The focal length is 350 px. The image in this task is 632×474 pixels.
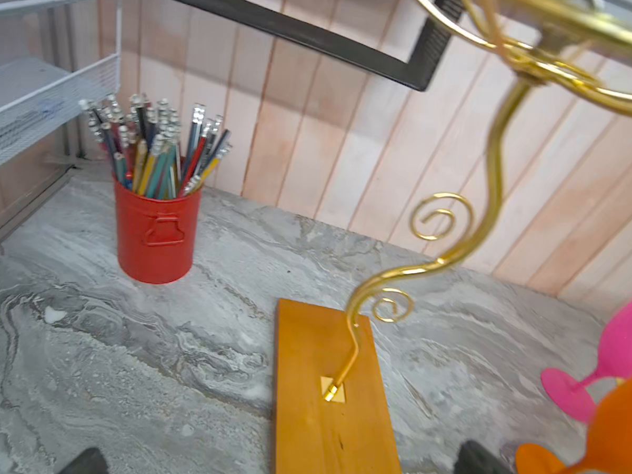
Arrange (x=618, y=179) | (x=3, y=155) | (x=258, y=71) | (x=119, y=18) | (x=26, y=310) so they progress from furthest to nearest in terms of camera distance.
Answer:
1. (x=618, y=179)
2. (x=258, y=71)
3. (x=119, y=18)
4. (x=26, y=310)
5. (x=3, y=155)

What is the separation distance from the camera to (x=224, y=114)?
0.56 metres

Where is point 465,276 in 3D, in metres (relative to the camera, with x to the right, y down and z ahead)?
(0.257, 0.068, 0.645)

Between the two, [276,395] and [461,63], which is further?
[461,63]

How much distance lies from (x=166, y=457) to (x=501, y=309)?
54.4 centimetres

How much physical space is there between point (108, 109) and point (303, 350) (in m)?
0.30

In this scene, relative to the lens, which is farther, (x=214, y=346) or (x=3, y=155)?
(x=214, y=346)

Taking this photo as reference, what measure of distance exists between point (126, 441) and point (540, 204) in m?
0.67

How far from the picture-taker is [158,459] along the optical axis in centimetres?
27.6

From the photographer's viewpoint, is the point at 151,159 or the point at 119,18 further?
the point at 119,18

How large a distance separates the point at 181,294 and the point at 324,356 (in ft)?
0.60

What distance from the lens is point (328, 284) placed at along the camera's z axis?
50.9 cm

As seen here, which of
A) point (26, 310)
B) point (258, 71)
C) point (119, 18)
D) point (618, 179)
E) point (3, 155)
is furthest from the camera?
point (618, 179)

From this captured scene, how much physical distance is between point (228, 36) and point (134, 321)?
381 millimetres

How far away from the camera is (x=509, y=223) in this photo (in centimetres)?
65.4

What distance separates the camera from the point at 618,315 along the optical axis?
448mm

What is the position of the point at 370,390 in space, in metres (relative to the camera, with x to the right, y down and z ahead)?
(0.057, 0.154, 0.378)

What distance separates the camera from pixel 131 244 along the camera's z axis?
37.2cm

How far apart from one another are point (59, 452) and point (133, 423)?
0.06 m

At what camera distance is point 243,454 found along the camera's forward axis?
0.30 meters

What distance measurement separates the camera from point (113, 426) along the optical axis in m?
0.28

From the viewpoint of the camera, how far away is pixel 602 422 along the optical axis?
0.35m

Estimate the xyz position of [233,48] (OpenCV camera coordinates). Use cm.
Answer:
(-11.9, -24.9, 51.1)
